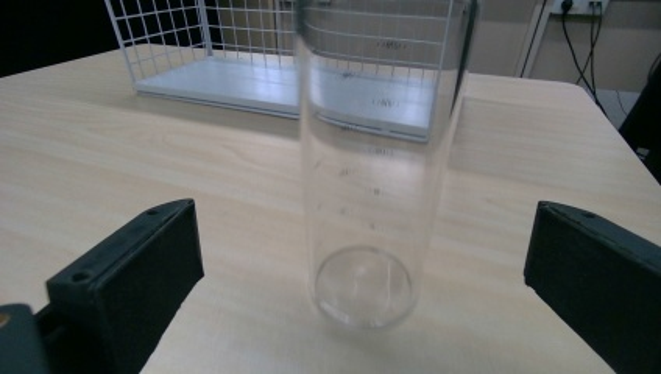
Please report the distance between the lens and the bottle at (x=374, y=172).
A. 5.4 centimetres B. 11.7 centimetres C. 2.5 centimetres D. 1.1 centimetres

B. 11.7 centimetres

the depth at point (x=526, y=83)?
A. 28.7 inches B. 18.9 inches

B. 18.9 inches

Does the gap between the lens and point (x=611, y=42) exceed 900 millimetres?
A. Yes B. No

A. Yes

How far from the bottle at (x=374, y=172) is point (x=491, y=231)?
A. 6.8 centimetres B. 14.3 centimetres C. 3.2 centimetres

B. 14.3 centimetres

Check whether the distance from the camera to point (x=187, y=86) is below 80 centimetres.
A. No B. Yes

B. Yes

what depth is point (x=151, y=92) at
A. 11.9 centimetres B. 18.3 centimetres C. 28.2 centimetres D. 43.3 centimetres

D. 43.3 centimetres

